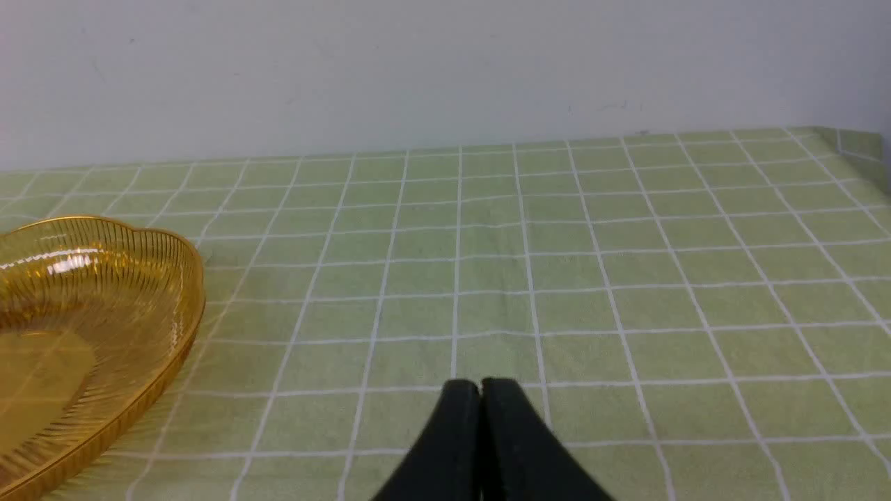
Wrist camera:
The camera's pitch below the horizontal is 34 deg.
